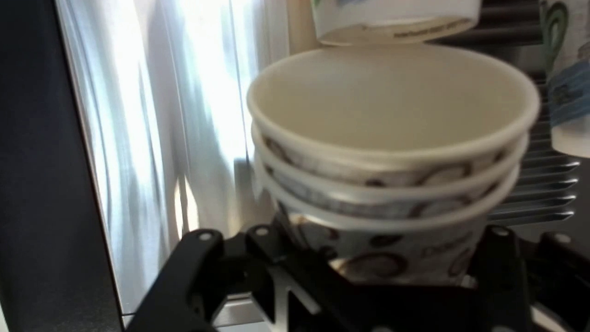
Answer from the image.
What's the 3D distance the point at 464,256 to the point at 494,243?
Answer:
approx. 0.013 m
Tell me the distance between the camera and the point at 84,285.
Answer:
approx. 0.208 m
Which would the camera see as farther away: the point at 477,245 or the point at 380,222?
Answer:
the point at 477,245
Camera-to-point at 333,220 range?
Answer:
approx. 0.096 m
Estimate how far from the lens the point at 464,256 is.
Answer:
approx. 0.108 m
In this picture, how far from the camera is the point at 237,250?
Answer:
approx. 0.116 m
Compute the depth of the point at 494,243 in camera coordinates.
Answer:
approx. 0.112 m
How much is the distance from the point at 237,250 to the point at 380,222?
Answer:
approx. 0.051 m
